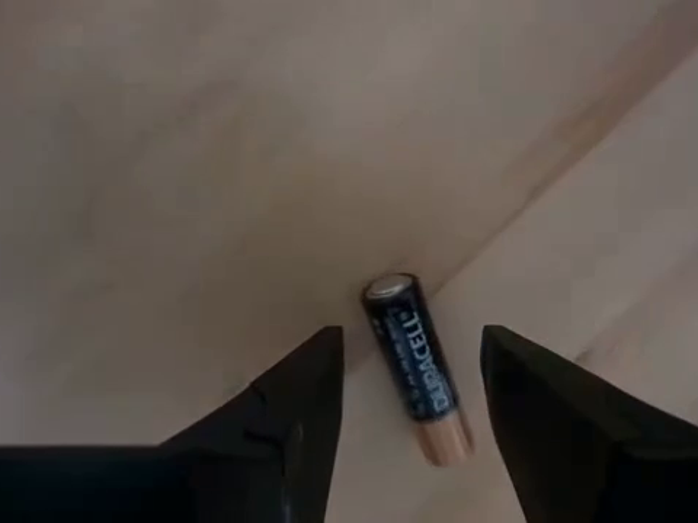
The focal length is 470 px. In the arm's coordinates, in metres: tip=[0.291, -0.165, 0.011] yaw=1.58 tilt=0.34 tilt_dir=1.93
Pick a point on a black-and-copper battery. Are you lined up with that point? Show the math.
Black-and-copper battery: at (393, 295)
Going straight down, the gripper lands at: (408, 347)
Error right in the picture ~ -0.003 m
Error up in the picture ~ 0.013 m
Picture right, in the arm's axes = (cos(yaw), sin(yaw)) = (cos(1.58), sin(1.58)) = (-0.009, 1.000)
Picture up, in the arm's axes = (-sin(yaw), cos(yaw)) = (-1.000, -0.009)
Move = error right * picture right + error up * picture up = -0.003 * (-0.009, 1.000) + 0.013 * (-1.000, -0.009) = (-0.013, -0.003) m
Target = tip + move = (0.291, -0.165) + (-0.013, -0.003) = (0.278, -0.168) m
Length of the move = sqrt((-0.013)**2 + (-0.003)**2) = 0.013 m
Lined up (within 0.02 m)? 0.013 < 0.02, so yes
